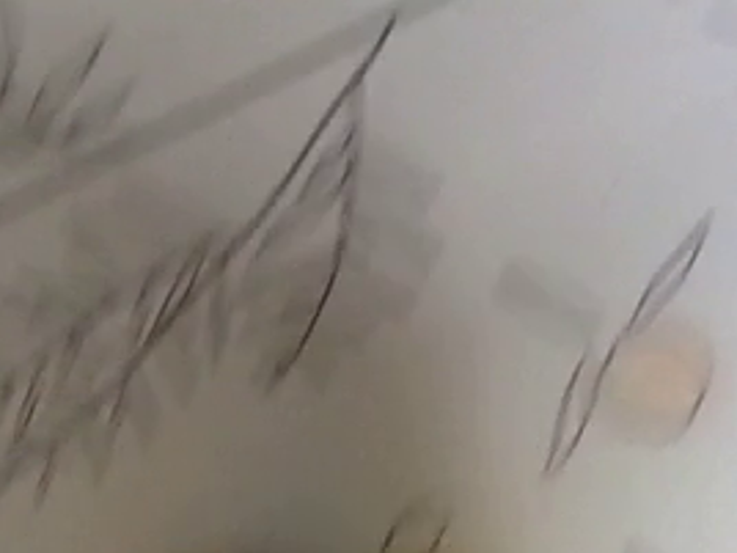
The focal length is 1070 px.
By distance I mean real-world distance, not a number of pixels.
Q1. Measure how far point (119, 248) and point (180, 441) are from each other.
A1. The Euclidean distance from point (119, 248) to point (180, 441) measures 0.02 meters.

Q2. How much is the distance from point (595, 78) to point (301, 306)?
A2. distance from point (595, 78) to point (301, 306) is roughly 0.03 meters

Q3. How far does point (485, 279) lie from the point of view of this shot?
A3. In this image, the depth of point (485, 279) is roughly 0.10 meters.

Q4. how far away is point (595, 78) from the camera in this shot
A4. The range from the camera to point (595, 78) is 0.09 meters.

Q5. How far does the camera sit from point (119, 248)?
A5. The distance from the camera to point (119, 248) is 0.09 meters.

Q6. What depth does the camera see point (152, 383) at?
A6. The depth of point (152, 383) is 0.10 meters.

